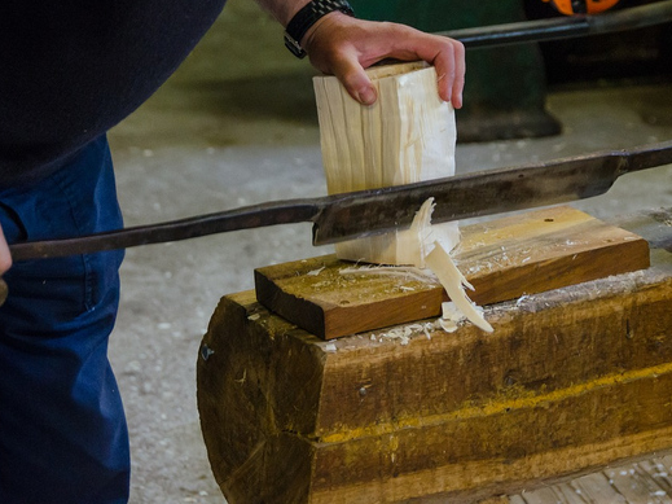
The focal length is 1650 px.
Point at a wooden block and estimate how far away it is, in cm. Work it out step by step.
Position in the image: (477, 257)
Opposite edges: (263, 303), (640, 237)
Size in the image = √((640 − 263)² + (303 − 237)²) = 383 px
Physical size ≈ 30.4 cm
Depth = focal length × physical size / size in the image = 1650 × 30.4 / 383 = 131.0 cm
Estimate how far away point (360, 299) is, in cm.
125.7
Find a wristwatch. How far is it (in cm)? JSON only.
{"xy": [312, 17], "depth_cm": 143.4}
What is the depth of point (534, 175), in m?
1.333
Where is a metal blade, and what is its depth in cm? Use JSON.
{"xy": [409, 201], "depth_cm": 129.5}
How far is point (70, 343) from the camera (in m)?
1.488
